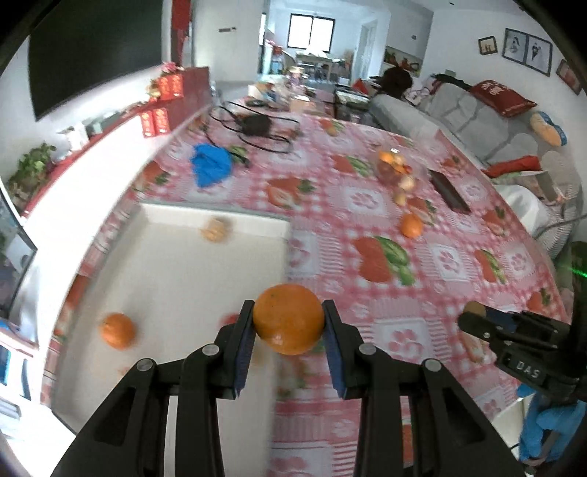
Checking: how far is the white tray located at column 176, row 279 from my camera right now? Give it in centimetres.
22.6 centimetres.

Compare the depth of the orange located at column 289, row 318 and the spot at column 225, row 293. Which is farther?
The spot at column 225, row 293.

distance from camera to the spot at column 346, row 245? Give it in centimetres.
28.7 centimetres.

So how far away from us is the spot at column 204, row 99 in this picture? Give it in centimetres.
226.5 centimetres.

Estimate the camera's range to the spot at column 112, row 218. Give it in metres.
0.240 metres.

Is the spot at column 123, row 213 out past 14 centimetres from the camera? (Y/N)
Y.

